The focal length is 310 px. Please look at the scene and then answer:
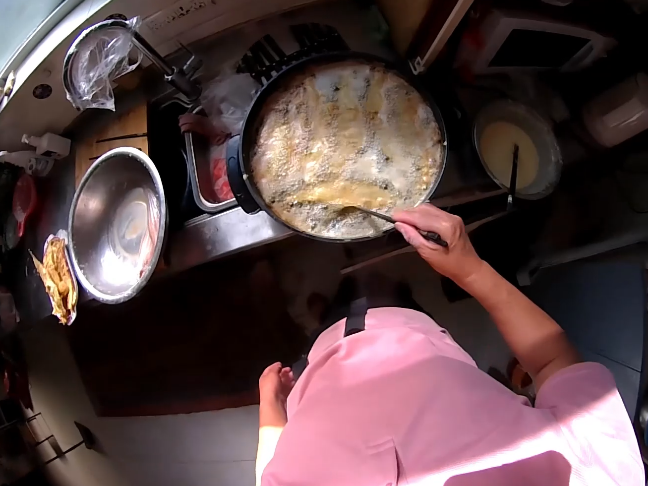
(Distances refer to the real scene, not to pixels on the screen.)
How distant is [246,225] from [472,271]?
48.0 centimetres

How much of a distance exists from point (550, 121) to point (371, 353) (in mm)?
674

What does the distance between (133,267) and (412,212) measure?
2.223 ft

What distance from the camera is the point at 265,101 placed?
22.72 inches

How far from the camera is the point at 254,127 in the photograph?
0.58m

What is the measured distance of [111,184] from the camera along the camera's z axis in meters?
0.69

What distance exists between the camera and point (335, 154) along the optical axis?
21.88 inches

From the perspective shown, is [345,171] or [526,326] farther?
[345,171]

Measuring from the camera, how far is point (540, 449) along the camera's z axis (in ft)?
0.47

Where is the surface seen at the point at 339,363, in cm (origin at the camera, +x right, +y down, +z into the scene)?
(1.8, 15.3, 36.6)

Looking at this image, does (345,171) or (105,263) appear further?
(105,263)

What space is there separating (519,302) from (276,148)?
49.5 cm

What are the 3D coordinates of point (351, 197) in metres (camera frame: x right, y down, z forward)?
(0.049, -0.083, 0.552)

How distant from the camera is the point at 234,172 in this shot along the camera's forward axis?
1.837 feet

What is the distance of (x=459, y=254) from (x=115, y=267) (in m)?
0.79

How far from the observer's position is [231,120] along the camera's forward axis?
2.231 feet

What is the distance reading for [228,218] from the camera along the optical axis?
2.205 feet

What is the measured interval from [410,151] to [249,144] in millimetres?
312

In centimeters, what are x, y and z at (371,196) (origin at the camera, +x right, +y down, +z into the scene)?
(8.5, -8.4, 54.6)

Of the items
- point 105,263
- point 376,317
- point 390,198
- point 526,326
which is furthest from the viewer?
point 105,263

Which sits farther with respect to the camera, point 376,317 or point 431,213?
point 376,317

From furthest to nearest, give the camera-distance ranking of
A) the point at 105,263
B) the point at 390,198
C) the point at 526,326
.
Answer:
1. the point at 105,263
2. the point at 390,198
3. the point at 526,326

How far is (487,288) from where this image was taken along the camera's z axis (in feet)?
1.18
